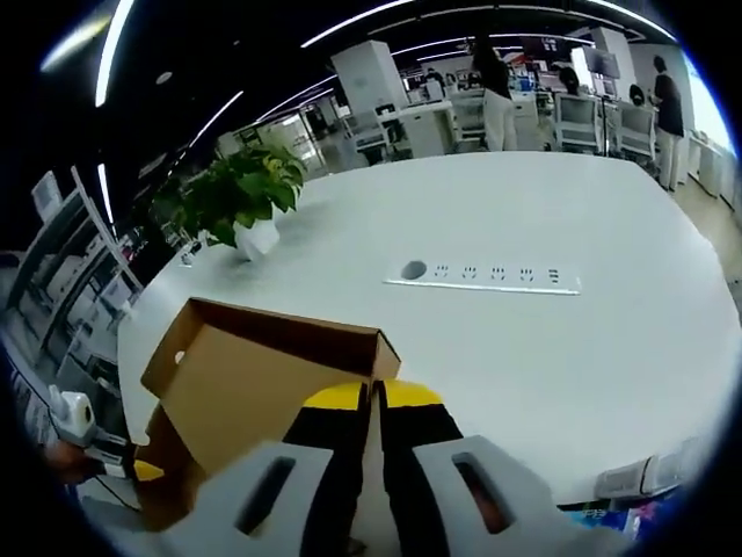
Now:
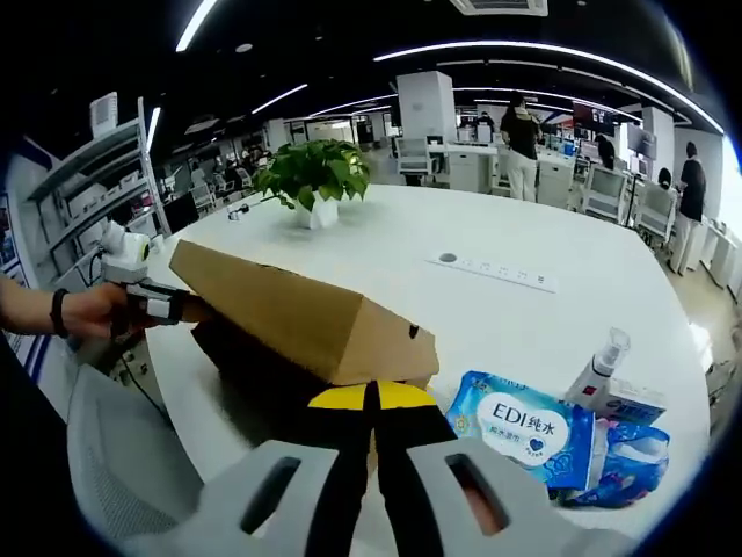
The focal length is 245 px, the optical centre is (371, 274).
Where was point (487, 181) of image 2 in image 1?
[450, 137]
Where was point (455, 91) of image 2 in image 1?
[394, 55]
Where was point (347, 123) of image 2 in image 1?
[296, 116]
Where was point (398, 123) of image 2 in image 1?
[345, 102]
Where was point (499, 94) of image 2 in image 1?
[441, 47]
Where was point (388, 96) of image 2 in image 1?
[329, 79]
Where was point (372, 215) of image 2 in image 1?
[318, 221]
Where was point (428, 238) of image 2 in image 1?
[386, 240]
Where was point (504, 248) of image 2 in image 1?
[492, 231]
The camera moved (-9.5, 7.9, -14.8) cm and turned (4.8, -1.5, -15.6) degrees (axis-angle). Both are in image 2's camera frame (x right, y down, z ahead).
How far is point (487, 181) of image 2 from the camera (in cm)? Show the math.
Match in image 1: (450, 137)
Lens distortion: too large to triangulate
Estimated depth ≈ 289.8 cm
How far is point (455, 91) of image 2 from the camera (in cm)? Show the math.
Match in image 1: (394, 55)
Lens distortion: too large to triangulate
Estimated depth ≈ 462.9 cm
